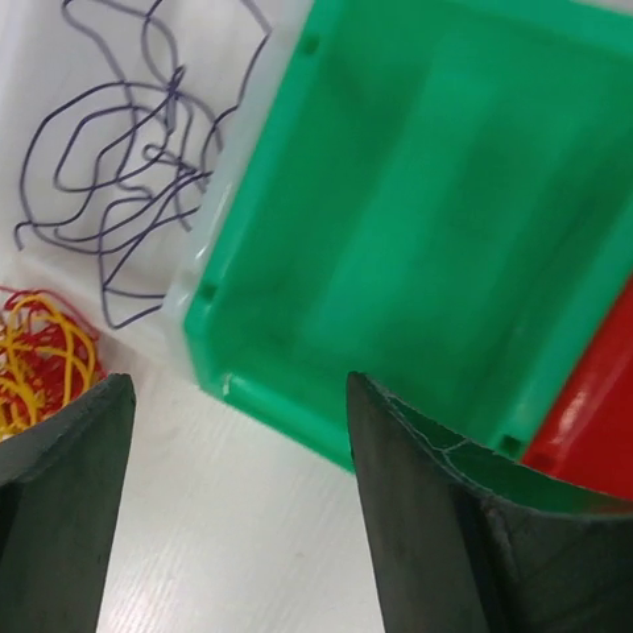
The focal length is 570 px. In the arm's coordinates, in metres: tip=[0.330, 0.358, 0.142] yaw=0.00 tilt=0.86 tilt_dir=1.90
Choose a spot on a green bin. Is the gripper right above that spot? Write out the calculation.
Green bin: at (452, 224)
Spot straight below the gripper: (336, 331)
Error right in the image: about 0.051 m
Error up in the image: about 0.049 m
Image right, in the arm's axes = (cos(yaw), sin(yaw)) = (cos(0.00), sin(0.00)) = (1.000, 0.000)
Image up, in the arm's axes = (-sin(yaw), cos(yaw)) = (0.000, 1.000)
Move = error right * image right + error up * image up = 0.051 * (1.000, 0.000) + 0.049 * (0.000, 1.000) = (0.051, 0.049) m
Goal = tip + move = (0.330, 0.358) + (0.051, 0.049) = (0.381, 0.407) m
Length of the move = sqrt(0.051^2 + 0.049^2) = 0.071 m
Lined up (within 0.02 m)? 0.071 >= 0.02, so no
